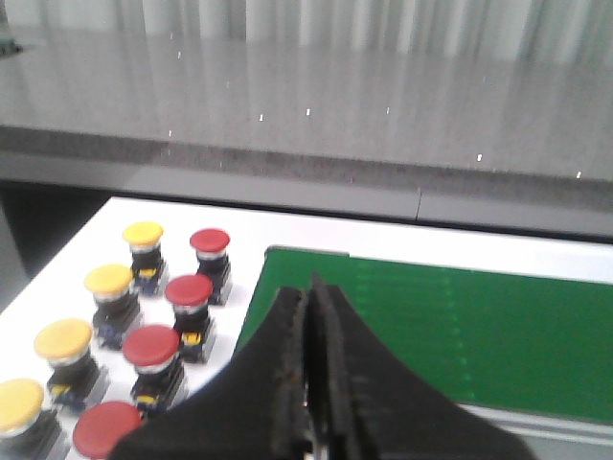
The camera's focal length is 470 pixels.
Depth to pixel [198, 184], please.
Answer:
626 millimetres
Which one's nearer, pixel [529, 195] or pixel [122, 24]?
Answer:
pixel [529, 195]
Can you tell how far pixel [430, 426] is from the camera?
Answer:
61 millimetres
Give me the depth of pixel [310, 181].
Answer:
598 millimetres
